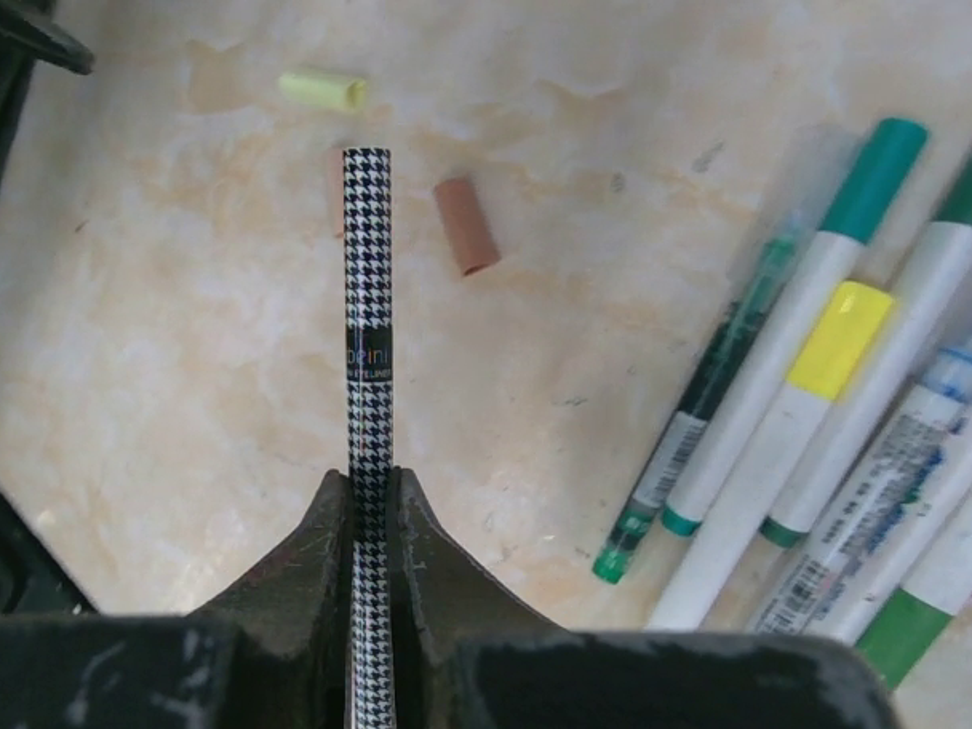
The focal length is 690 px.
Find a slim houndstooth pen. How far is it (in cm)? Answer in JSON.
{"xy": [363, 160], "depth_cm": 13.3}
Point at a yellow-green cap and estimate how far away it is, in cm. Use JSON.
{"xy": [859, 307], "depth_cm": 17.5}
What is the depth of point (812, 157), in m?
0.186
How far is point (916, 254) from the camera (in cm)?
17.3
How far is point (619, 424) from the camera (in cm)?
21.6
